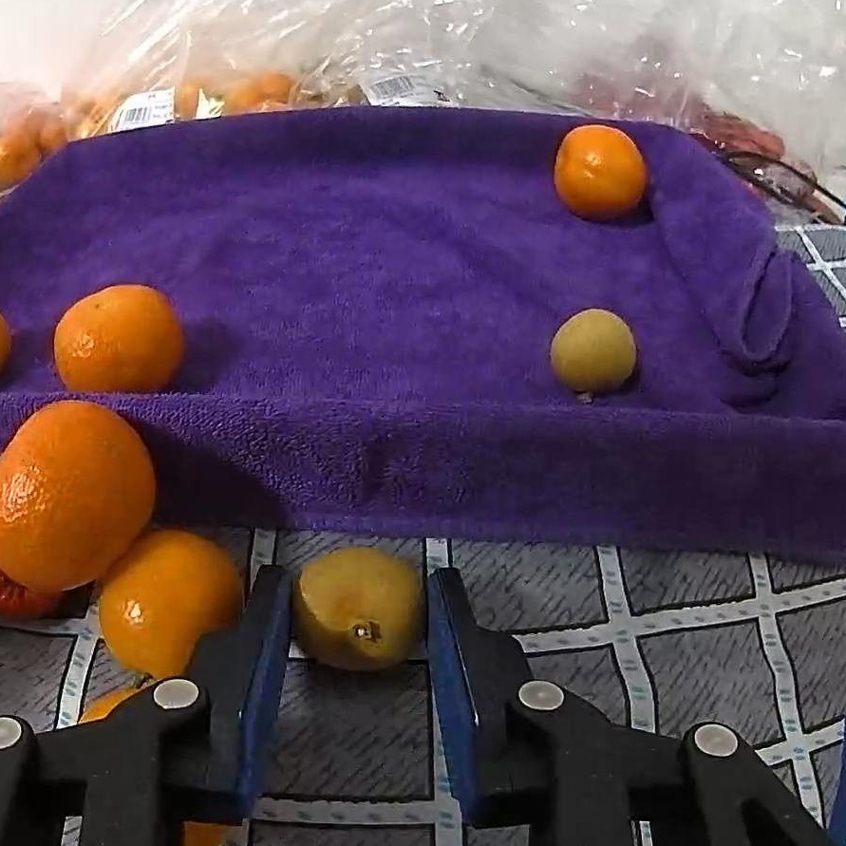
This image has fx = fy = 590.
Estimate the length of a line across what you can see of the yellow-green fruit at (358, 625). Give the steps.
Actual size ≈ 2.5 cm
Opposite edges: (358, 547), (358, 669)
Size in pixels = 669 - 547 = 122 px
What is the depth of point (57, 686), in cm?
11.5
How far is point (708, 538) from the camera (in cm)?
12.3
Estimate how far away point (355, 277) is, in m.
0.207
